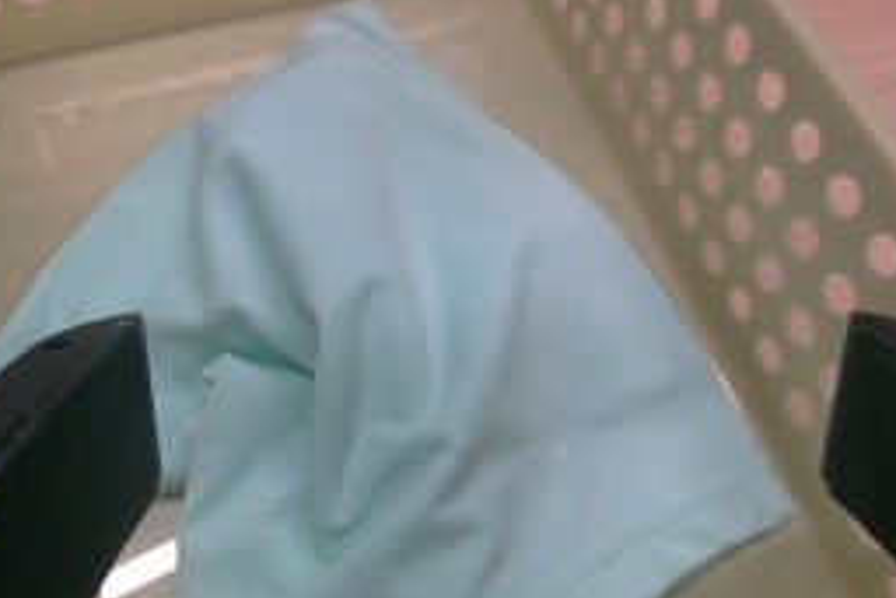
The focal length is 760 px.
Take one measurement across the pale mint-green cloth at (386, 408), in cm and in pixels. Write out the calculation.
Physical span ~ 13.4 cm
Edges: (183, 567), (613, 232)
Apparent span = sqrt((613 - 183)**2 + (567 - 232)**2) = 545 px
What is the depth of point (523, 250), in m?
0.185
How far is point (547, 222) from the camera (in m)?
0.195
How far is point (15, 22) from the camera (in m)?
0.243
